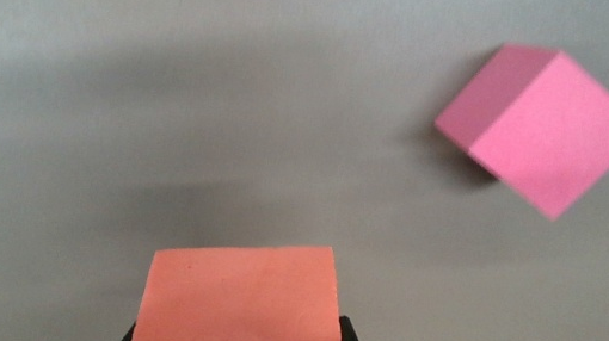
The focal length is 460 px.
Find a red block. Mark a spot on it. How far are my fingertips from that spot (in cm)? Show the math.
Where the fingertips would meet: pixel (243, 334), depth ≈ 16.4 cm
Red block: pixel (545, 129), depth ≈ 21.5 cm
Forward = object depth - fingertip depth = 21.5 - 16.4 = 5.1 cm
Right of the fingertips ≈ 13.8 cm
Down from the fingertips ≈ -7.7 cm
Distance = sqrt(forward^2 + right^2 + down^2) = sqrt(5.1^2 + 13.8^2 + (-7.7)^2) = 16.6 cm
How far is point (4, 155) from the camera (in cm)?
29.9
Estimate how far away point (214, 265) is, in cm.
15.9
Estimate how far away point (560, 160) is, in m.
0.219
